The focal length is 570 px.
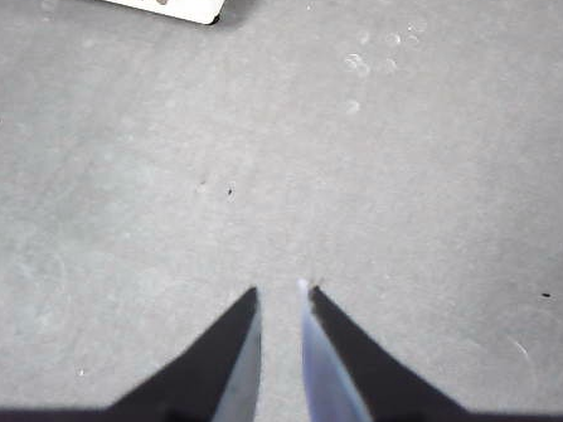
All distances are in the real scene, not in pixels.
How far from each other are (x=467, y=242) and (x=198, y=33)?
0.994 feet

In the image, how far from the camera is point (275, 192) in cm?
45.5

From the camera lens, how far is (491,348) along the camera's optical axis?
39.9 cm

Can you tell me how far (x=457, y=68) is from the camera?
492mm

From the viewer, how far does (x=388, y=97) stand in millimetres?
484

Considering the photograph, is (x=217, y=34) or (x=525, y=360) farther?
(x=217, y=34)

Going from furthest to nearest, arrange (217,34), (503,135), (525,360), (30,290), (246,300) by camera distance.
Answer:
1. (217,34)
2. (503,135)
3. (30,290)
4. (525,360)
5. (246,300)

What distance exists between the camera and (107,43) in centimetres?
52.3

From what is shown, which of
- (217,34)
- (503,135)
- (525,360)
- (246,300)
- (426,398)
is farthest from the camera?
(217,34)

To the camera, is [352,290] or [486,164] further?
[486,164]

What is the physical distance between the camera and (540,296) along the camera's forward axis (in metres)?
0.411

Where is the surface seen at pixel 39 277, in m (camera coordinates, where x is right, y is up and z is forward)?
(-0.183, -0.050, 0.435)

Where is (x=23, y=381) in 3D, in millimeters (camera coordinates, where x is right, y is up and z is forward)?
(-181, -119, 406)

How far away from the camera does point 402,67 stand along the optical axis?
496 mm

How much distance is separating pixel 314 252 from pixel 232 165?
10.1cm

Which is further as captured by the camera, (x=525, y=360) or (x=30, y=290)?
(x=30, y=290)

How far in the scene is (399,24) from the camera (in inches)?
20.28

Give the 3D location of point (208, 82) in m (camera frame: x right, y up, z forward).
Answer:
(-0.065, 0.114, 0.500)

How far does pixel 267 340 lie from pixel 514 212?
0.696ft

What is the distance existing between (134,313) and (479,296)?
25.2cm

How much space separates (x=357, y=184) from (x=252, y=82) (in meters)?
0.134

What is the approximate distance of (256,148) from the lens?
47.2 centimetres
